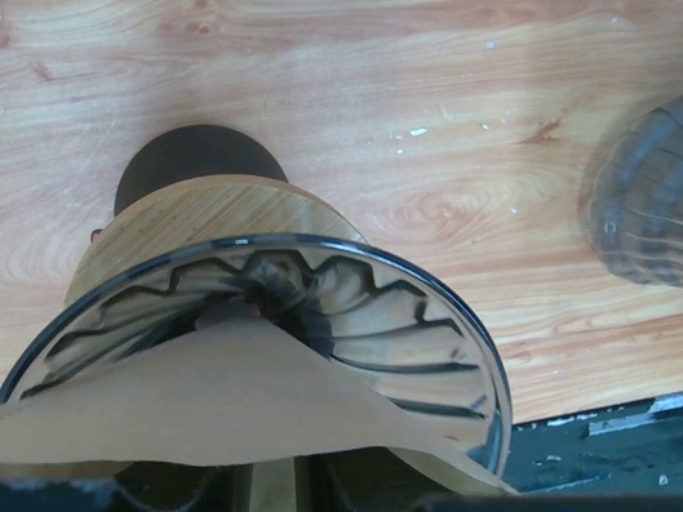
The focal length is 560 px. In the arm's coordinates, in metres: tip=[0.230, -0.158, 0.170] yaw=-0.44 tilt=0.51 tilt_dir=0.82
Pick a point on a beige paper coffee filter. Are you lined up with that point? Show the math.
Beige paper coffee filter: pixel (293, 413)
Spot straight below the gripper: (223, 221)
Gap right in the image ≈ -0.006 m (measured in the arm's xy plane; from this camera angle, the point appears right of the landing spot)
Gap up in the image ≈ 0.022 m (measured in the arm's xy plane; from this camera angle, the point appears below the landing spot)
Image right, in the arm's axes = (cos(yaw), sin(yaw)) = (cos(-0.44), sin(-0.44)) = (0.905, -0.426)
Image up, in the arm's axes = (-sin(yaw), cos(yaw)) = (0.426, 0.905)
Move = gap right · image right + gap up · image up = -0.006 · (0.905, -0.426) + 0.022 · (0.426, 0.905) = (0.004, 0.022) m
Target = tip + move = (0.230, -0.158) + (0.004, 0.022) = (0.234, -0.136) m
Length of the move = √(0.004² + 0.022²) = 0.022 m
Lined up (within 0.02 m)? 0.022 ≥ 0.02, so no
